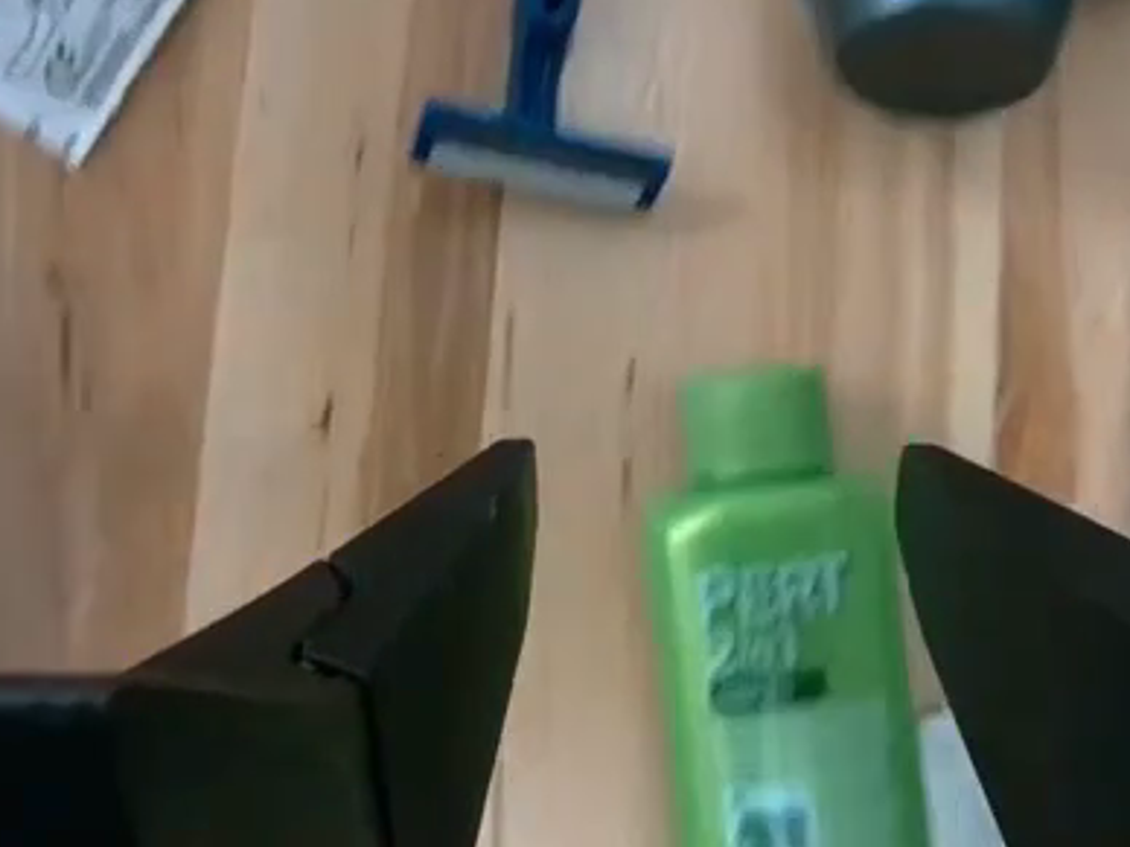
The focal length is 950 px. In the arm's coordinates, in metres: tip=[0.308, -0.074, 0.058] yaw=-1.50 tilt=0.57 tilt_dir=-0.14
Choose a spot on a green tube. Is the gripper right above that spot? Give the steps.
Green tube: at (781, 606)
Where the gripper would land: (686, 506)
Error right in the image ≈ 0.013 m
Error up in the image ≈ -0.014 m
Image right, in the arm's axes = (cos(yaw), sin(yaw)) = (cos(-1.50), sin(-1.50)) = (0.071, -0.997)
Image up, in the arm's axes = (-sin(yaw), cos(yaw)) = (0.997, 0.071)
Move = error right * image right + error up * image up = 0.013 * (0.071, -0.997) + (-0.014) * (0.997, 0.071) = (-0.013, -0.014) m
New position = tip + move = (0.308, -0.074) + (-0.013, -0.014) = (0.295, -0.088) m
Distance to move = sqrt((-0.013)^2 + (-0.014)^2) = 0.019 m
Lined up (within 0.02 m)? 0.019 < 0.02, so yes
